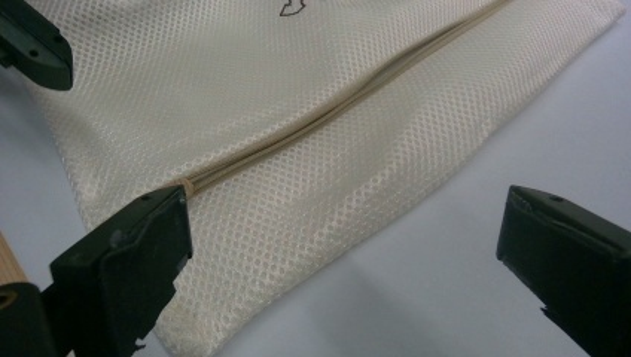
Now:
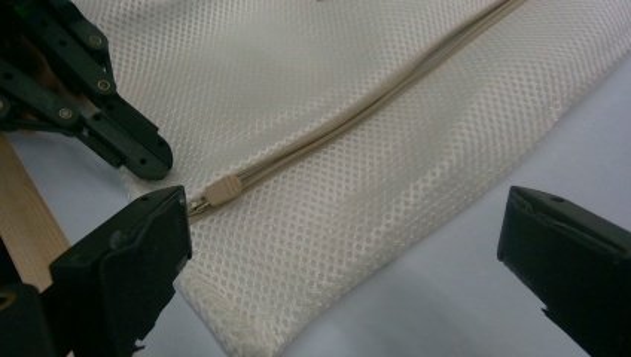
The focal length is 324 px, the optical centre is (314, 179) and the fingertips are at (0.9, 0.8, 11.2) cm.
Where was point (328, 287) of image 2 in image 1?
[270, 285]
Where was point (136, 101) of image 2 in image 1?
[90, 100]
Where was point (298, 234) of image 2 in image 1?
[245, 234]
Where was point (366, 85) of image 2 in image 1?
[320, 96]
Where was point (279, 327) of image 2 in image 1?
[219, 324]
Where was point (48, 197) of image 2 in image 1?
out of view
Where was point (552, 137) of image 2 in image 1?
[483, 151]
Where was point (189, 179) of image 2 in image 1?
[138, 177]
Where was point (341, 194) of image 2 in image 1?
[289, 197]
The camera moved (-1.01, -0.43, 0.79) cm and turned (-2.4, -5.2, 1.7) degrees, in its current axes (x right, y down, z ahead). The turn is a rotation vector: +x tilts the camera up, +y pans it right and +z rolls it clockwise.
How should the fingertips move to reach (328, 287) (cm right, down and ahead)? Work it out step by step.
Same point in image 1: (270, 285)
Lens distortion: small
Without the rotation = (270, 285) rotated by (2.4, 5.2, -1.7) degrees = (303, 270)
Shift in x = 303 − 328 = -25 px
Pixels from centre = 303 − 314 = -11 px
Depth = (focal length × move right − pixels from centre × move ahead) / shift = (324 × (-1.01) − (-11) × 0.79) / (-25) = (-327.24 − (-8.69)) / (-25) = -318.55 / (-25) = 12.7 cm
Right of the camera = (x − centre x) × depth / focal length = (328 − 314) × 12.7 / 324 = 0.5 cm
Down from the camera = (y − centre y) × depth / focal length = (287 − 179) × 12.7 / 324 = 4.2 cm
Offset = (right, down, depth) − fingertips = (0.5, 4.2, 12.7) − (0.9, 0.8, 11.2) = (-0.4, 3.4, 1.5) cm
Between the fingers? no
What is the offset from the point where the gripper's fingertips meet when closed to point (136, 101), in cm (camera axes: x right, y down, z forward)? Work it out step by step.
Same point in image 1: (90, 100)
Lens distortion: small
Without the rotation = (90, 100) rotated by (2.4, 5.2, -1.7) degrees = (127, 96)
Shift in x = 127 − 136 = -9 px, too small to triangulate
Depth by eye ≈ 18.8 cm
Right of the camera = (x − centre x) × depth / focal length = (136 − 314) × 18.8 / 324 = -10.3 cm
Down from the camera = (y − centre y) × depth / focal length = (101 − 179) × 18.8 / 324 = -4.5 cm
Offset = (right, down, depth) − fingertips = (-10.3, -4.5, 18.8) − (0.9, 0.8, 11.2) = (-11.2, -5.3, 7.6) cm
Between the fingers? no
